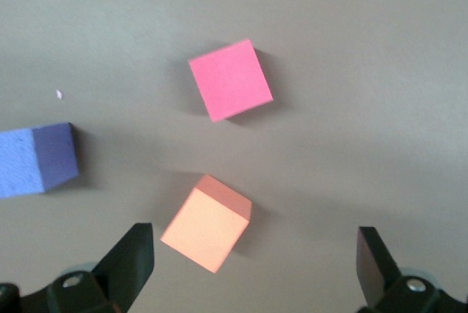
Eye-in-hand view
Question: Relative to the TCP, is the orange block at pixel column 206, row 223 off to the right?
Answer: no

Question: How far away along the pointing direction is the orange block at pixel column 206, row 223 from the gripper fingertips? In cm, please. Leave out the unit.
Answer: 15.0

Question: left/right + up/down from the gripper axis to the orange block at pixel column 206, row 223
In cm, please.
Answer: 5.6 to the left / 5.4 down

